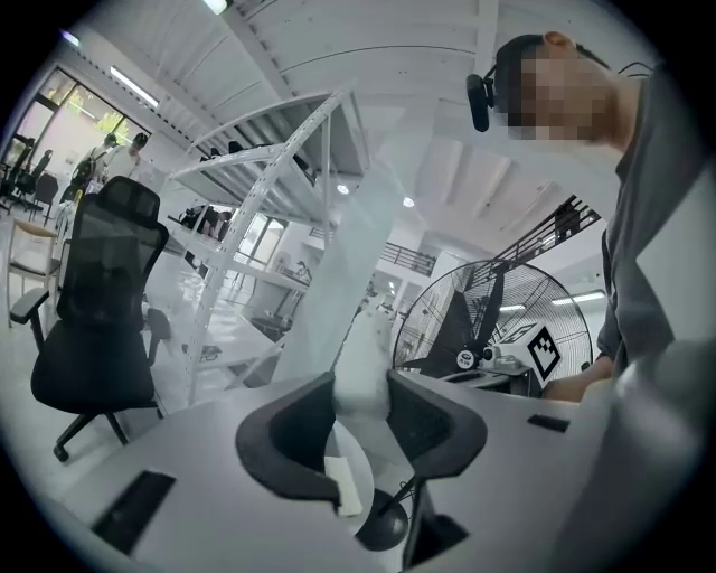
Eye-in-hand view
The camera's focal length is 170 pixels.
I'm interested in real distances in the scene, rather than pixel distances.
Prompt: Please give distance of pixel (280,400) from pixel (282,388).
Response: 1.0 centimeters

Prompt: Give me the depth of pixel (285,159).
Options: 196.9 centimeters | 44.4 centimeters | 93.5 centimeters
Response: 44.4 centimeters

Prompt: What's the camera's distance to pixel (278,165)?
Options: 20.2 centimeters | 43.5 centimeters
Response: 43.5 centimeters

Prompt: Out of pixel (282,388) and pixel (342,264), which one is the farther away?
Options: pixel (342,264) | pixel (282,388)
Response: pixel (342,264)

Prompt: whats closer to the camera pixel (280,400) or pixel (357,158)
Options: pixel (357,158) | pixel (280,400)
Response: pixel (280,400)

Prompt: please estimate depth for pixel (252,330)
Options: 56.3 centimeters | 99.5 centimeters
Response: 99.5 centimeters

